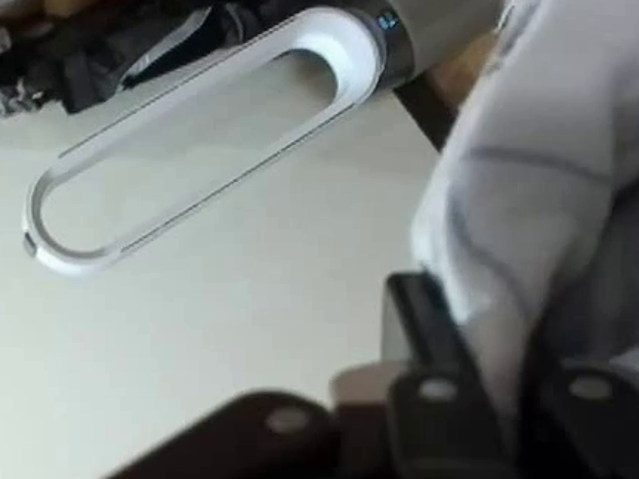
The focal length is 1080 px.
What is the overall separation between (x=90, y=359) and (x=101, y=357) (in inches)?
0.87

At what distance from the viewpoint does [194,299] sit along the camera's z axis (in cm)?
233.1

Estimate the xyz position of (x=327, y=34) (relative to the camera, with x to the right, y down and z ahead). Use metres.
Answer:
(0.013, -0.388, 2.058)

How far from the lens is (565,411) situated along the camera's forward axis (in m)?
0.128

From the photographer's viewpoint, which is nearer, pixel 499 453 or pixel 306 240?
pixel 499 453

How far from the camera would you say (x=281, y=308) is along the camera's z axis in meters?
2.379

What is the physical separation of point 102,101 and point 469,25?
2.642ft

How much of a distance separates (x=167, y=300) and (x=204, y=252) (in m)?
0.138

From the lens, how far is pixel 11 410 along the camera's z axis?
2167 mm

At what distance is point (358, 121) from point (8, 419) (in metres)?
1.041

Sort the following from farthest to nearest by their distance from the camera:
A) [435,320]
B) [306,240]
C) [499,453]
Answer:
[306,240] → [435,320] → [499,453]

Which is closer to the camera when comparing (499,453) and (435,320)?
(499,453)

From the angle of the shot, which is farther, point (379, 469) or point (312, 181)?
point (312, 181)

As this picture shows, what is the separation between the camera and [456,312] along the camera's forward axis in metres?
0.147

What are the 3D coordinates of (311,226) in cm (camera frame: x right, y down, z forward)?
(-2.1, -2.8, 245.2)

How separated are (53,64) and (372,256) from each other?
0.818 meters

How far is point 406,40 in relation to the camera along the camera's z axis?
6.723 ft

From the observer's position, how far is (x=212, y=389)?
228.5 cm

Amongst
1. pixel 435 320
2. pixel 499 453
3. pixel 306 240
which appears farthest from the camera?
pixel 306 240

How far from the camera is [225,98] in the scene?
2.143m

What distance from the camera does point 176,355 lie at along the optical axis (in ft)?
7.502

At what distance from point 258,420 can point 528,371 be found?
0.129ft

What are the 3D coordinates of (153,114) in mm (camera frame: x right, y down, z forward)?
(-298, -222, 1918)
